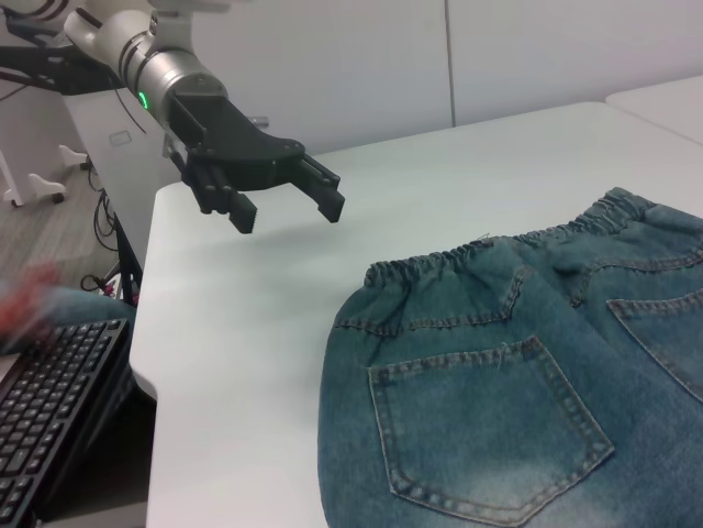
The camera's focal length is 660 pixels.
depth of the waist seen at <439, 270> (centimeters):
53.8
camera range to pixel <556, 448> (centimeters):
37.7
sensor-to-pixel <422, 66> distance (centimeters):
83.1
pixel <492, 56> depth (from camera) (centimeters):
84.2
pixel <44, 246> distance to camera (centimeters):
249.1
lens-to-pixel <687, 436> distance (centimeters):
35.8
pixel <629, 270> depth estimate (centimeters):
50.3
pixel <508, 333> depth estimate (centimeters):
46.1
